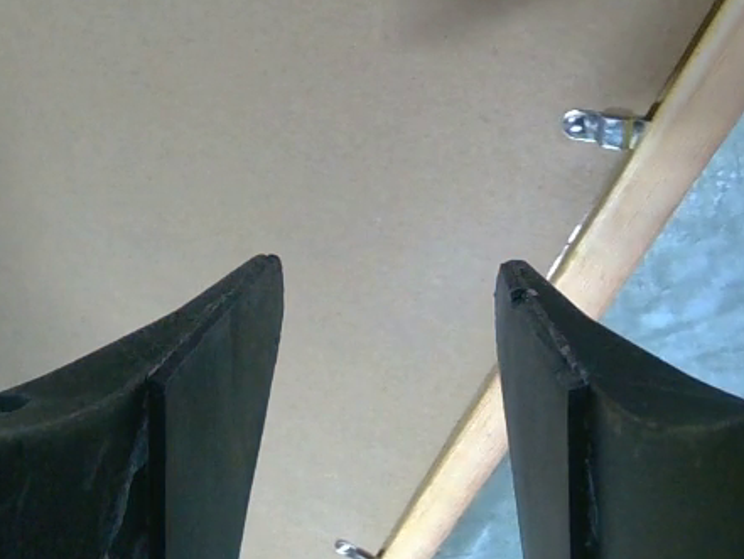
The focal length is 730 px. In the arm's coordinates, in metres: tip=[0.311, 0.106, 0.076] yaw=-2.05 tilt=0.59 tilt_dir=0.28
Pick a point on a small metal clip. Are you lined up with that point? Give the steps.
Small metal clip: at (614, 129)
Spot straight below the gripper: (488, 160)
Offset right in the image ≈ 0.032 m
Offset up in the image ≈ 0.014 m
Image right, in the arm's axes = (cos(yaw), sin(yaw)) = (cos(-2.05), sin(-2.05)) = (-0.461, -0.887)
Image up, in the arm's axes = (-sin(yaw), cos(yaw)) = (0.887, -0.461)
Move = offset right × image right + offset up × image up = 0.032 × (-0.461, -0.887) + 0.014 × (0.887, -0.461) = (-0.002, -0.035) m
Target = tip + move = (0.311, 0.106) + (-0.002, -0.035) = (0.309, 0.071) m
Length of the move = √((-0.002)² + (-0.035)²) = 0.035 m
Lined up (within 0.02 m)? 0.035 ≥ 0.02, so no
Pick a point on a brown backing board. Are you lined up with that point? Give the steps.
Brown backing board: at (216, 19)
Spot straight below the gripper: (488, 160)
Offset right in the image ≈ -0.083 m
Offset up in the image ≈ 0.031 m
Image right, in the arm's axes = (cos(yaw), sin(yaw)) = (cos(-2.05), sin(-2.05)) = (-0.461, -0.887)
Image up, in the arm's axes = (-sin(yaw), cos(yaw)) = (0.887, -0.461)
Move = offset right × image right + offset up × image up = -0.083 × (-0.461, -0.887) + 0.031 × (0.887, -0.461) = (0.066, 0.059) m
Target = tip + move = (0.311, 0.106) + (0.066, 0.059) = (0.377, 0.165) m
Length of the move = √(0.066² + 0.059²) = 0.089 m
Lined up (within 0.02 m)? 0.089 ≥ 0.02, so no
